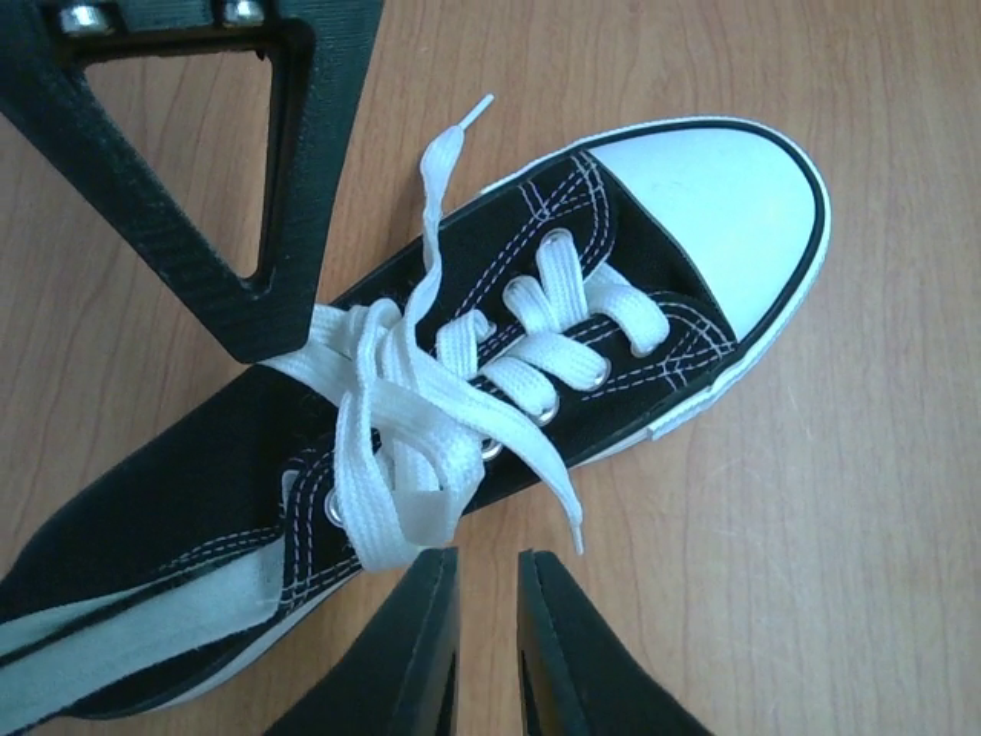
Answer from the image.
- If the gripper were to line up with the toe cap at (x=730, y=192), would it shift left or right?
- right
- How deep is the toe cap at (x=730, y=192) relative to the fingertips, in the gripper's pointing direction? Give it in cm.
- 9.5cm
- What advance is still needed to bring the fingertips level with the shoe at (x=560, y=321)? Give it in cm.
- 7.1cm
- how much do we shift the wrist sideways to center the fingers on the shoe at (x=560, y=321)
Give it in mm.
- right: 18mm
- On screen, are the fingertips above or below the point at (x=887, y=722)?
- above
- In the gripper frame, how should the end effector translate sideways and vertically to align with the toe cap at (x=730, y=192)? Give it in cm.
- right: 6.5cm / up: 4.7cm
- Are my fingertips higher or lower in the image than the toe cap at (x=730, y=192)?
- lower
